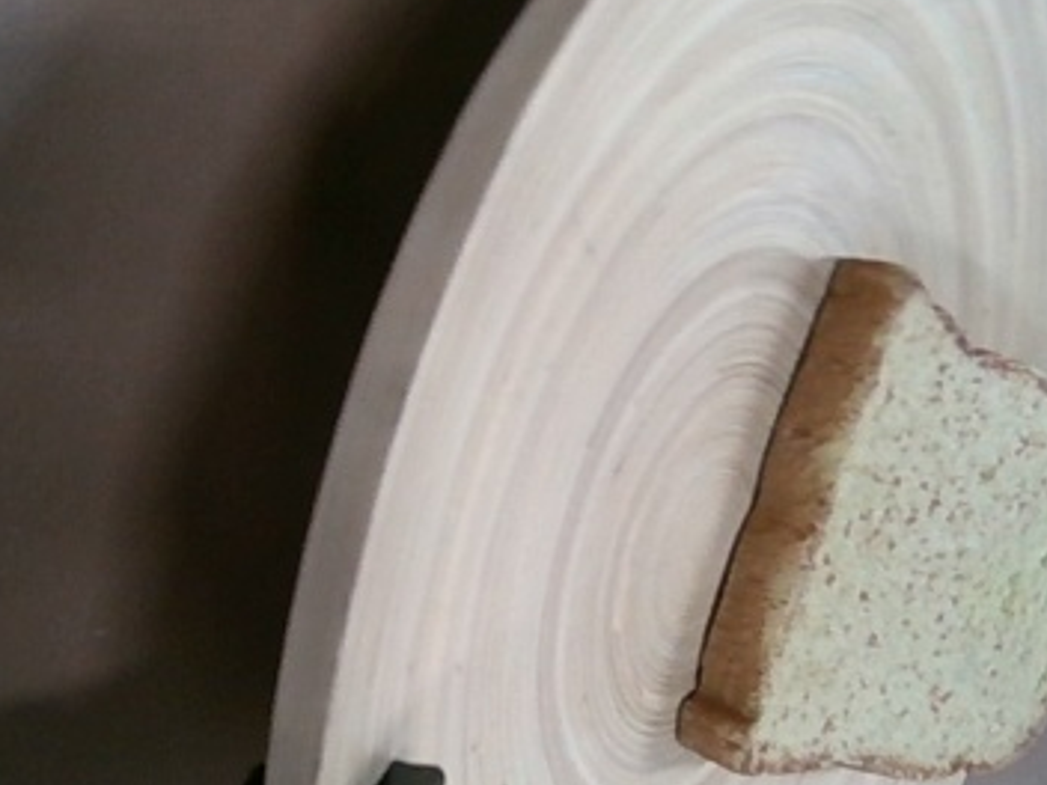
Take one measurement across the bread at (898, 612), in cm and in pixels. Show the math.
True span ~ 10.9 cm
Endpoints: (846, 769), (987, 352)
Span in the image = sqrt((987 - 846)**2 + (769 - 352)**2) = 440 px
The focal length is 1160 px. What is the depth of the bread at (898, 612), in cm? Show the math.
Depth = focal length * true span / span in the image = 1160 * 10.9 / 440 = 28.7 cm
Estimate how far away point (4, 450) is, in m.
0.139
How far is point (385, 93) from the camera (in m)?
0.172
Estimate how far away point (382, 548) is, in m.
0.125
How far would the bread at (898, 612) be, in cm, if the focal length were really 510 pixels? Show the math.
Depth = focal length * true span / span in the image = 510 * 10.9 / 440 = 12.6 cm
